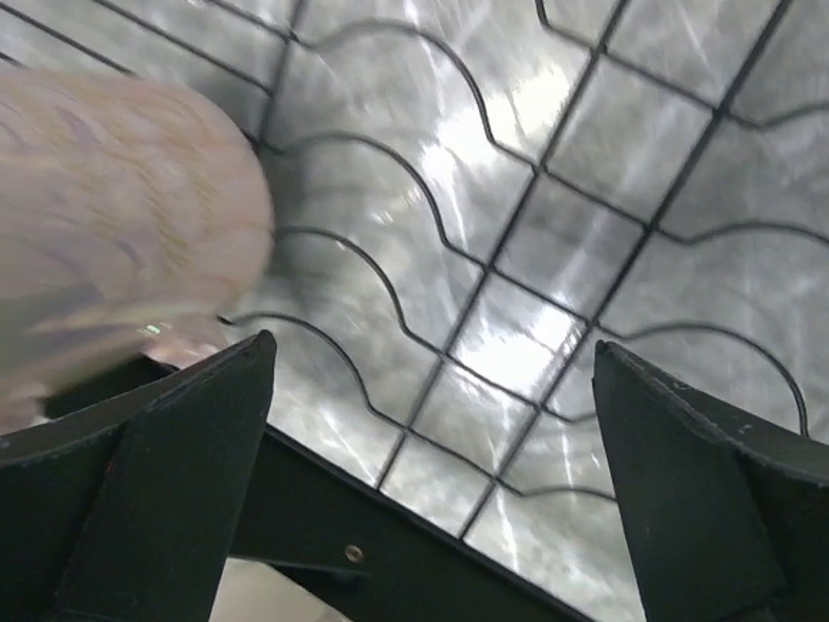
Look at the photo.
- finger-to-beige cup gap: 8 cm.
